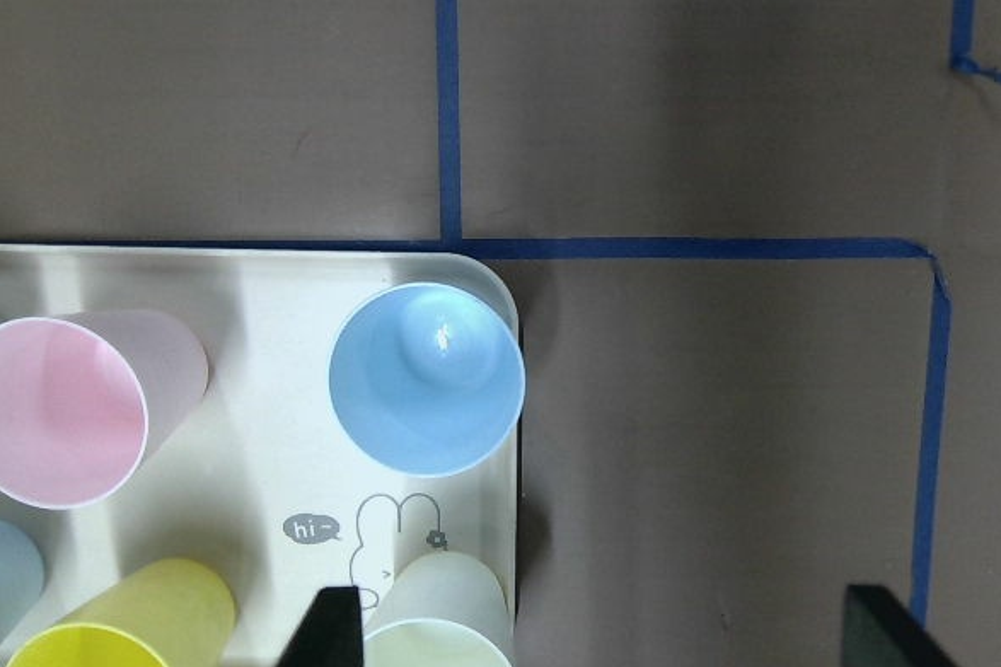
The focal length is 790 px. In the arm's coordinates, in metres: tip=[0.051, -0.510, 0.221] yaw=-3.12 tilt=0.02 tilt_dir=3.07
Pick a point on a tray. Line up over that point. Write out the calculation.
Tray: pixel (261, 492)
Where the gripper would land: (568, 379)
Error right in the picture ≈ -0.155 m
Error up in the picture ≈ -0.055 m
Picture right, in the arm's axes = (cos(yaw), sin(yaw)) = (cos(-3.12), sin(-3.12)) = (-1.000, -0.022)
Picture up, in the arm's axes = (-sin(yaw), cos(yaw)) = (0.022, -1.000)
Move = error right × picture right + error up × picture up = -0.155 × (-1.000, -0.022) + (-0.055) × (0.022, -1.000) = (0.154, 0.058) m
Target = tip + move = (0.051, -0.510) + (0.154, 0.058) = (0.205, -0.452) m
Distance to move = √(0.154² + 0.058²) = 0.165 m
Lined up before moving (within 0.02 m)? 0.165 ≥ 0.02, so no
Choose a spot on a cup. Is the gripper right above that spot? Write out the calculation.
Cup: pixel (98, 386)
Where the gripper would land: (568, 379)
Error right in the picture ≈ -0.219 m
Error up in the picture ≈ 0.006 m
Picture right, in the arm's axes = (cos(yaw), sin(yaw)) = (cos(-3.12), sin(-3.12)) = (-1.000, -0.022)
Picture up, in the arm's axes = (-sin(yaw), cos(yaw)) = (0.022, -1.000)
Move = error right × picture right + error up × picture up = -0.219 × (-1.000, -0.022) + 0.006 × (0.022, -1.000) = (0.219, -0.001) m
Target = tip + move = (0.051, -0.510) + (0.219, -0.001) = (0.270, -0.511) m
Distance to move = √(0.219² + (-0.001)²) = 0.219 m
Lined up (within 0.02 m)? 0.219 ≥ 0.02, so no
